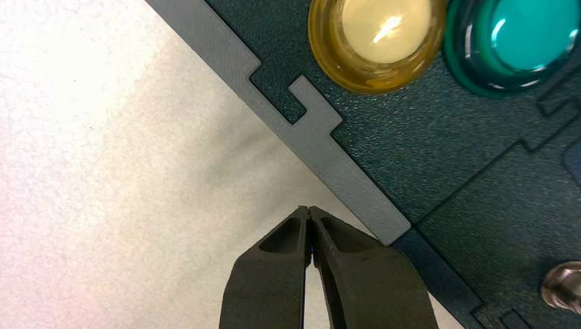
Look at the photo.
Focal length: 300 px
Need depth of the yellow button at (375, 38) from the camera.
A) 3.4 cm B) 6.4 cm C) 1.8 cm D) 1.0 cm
B) 6.4 cm
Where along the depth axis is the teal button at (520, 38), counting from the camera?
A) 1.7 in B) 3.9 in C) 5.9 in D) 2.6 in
D) 2.6 in
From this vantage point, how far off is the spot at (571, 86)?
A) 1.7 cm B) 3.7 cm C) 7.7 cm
C) 7.7 cm
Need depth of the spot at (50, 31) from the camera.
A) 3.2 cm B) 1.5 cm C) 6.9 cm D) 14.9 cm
D) 14.9 cm
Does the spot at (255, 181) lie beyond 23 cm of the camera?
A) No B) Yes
A) No
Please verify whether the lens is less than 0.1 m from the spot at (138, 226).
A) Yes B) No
B) No
